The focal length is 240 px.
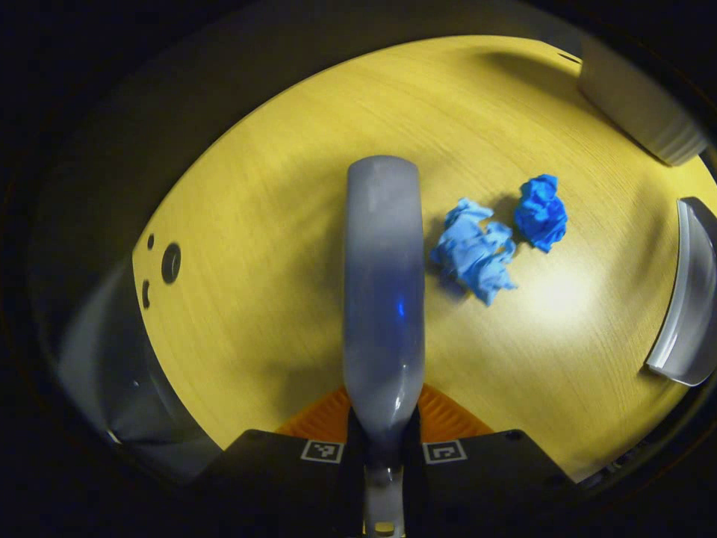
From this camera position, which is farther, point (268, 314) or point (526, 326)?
point (268, 314)

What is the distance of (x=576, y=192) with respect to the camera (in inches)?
4.35

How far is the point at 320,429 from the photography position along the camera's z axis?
83 millimetres

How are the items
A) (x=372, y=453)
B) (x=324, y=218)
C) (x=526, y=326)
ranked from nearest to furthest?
1. (x=372, y=453)
2. (x=526, y=326)
3. (x=324, y=218)

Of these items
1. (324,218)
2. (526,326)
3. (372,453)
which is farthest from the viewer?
(324,218)

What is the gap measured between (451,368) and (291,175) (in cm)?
20.0

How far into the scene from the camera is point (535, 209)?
0.317 ft

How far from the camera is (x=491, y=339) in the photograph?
0.124 meters

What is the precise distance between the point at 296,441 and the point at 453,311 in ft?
0.380

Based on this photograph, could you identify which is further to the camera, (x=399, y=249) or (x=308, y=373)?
(x=308, y=373)

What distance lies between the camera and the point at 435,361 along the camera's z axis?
133 millimetres

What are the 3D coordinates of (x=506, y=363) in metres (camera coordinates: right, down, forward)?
(0.091, 0.068, 0.118)

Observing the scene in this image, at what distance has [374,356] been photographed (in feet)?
0.316

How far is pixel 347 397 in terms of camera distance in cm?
10.9

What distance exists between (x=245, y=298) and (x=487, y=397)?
19.5cm

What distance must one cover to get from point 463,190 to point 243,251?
0.173m

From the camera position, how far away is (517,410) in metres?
0.109

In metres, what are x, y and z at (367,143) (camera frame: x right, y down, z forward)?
(0.005, -0.112, 0.164)

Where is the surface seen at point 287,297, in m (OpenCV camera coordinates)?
(-0.051, 0.023, 0.162)

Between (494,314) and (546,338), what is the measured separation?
0.043 metres

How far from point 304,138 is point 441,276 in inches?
6.94

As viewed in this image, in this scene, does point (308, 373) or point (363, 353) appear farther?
point (308, 373)

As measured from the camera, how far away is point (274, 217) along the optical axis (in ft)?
0.575
